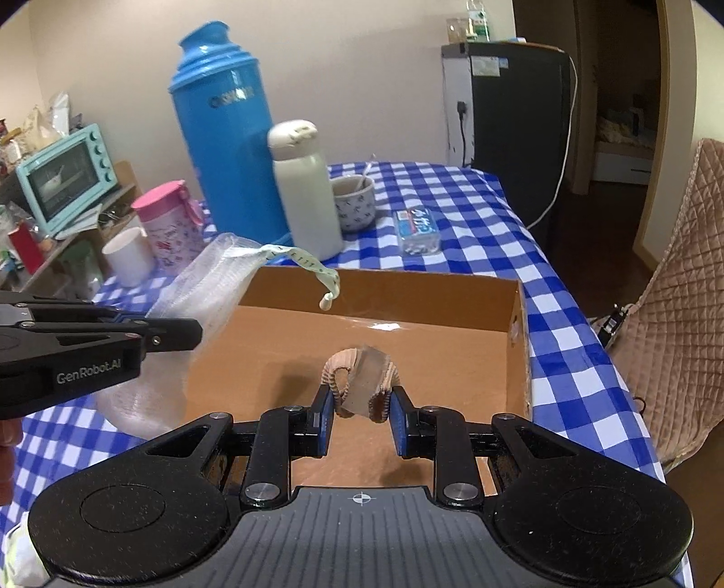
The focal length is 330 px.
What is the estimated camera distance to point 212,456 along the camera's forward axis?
0.069 meters

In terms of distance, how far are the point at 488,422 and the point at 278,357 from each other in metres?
0.208

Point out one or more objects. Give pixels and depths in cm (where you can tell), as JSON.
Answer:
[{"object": "tan ribbed elastic band", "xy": [359, 380]}, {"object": "open cardboard box", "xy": [520, 344], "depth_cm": 23.7}]

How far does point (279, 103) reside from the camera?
95.2cm

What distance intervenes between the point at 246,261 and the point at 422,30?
105.8cm

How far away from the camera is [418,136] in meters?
1.028

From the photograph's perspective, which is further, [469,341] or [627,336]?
[627,336]

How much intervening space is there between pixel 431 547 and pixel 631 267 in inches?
81.29

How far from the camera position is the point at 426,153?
42.05 inches

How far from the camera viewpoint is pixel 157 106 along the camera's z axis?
0.903 meters

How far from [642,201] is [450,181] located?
2.637 metres

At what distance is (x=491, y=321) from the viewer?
1.022 ft

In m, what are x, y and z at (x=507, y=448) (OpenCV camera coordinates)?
(0.036, 0.033, 0.072)

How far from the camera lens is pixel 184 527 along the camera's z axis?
4.2 cm

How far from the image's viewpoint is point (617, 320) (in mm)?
561

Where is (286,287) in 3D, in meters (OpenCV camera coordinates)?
(-0.081, -0.027, 0.361)

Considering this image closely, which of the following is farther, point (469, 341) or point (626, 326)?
point (626, 326)

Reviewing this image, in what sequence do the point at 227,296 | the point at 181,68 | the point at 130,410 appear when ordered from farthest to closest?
1. the point at 181,68
2. the point at 227,296
3. the point at 130,410
